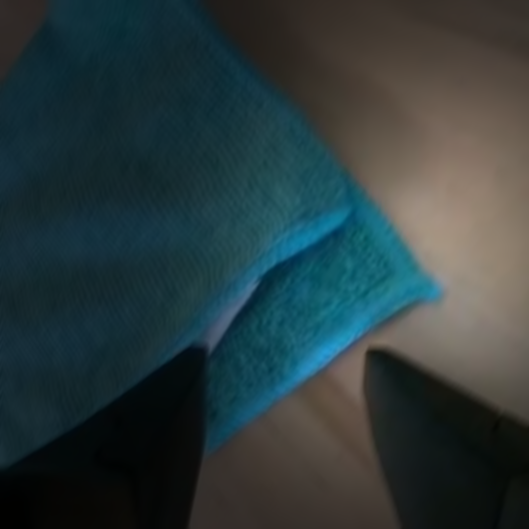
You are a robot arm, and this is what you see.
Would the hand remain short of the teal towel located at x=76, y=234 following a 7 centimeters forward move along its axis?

nope

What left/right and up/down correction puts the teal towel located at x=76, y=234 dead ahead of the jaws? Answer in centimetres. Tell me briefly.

6.4 centimeters left and 1.7 centimeters up to line up with the teal towel located at x=76, y=234.

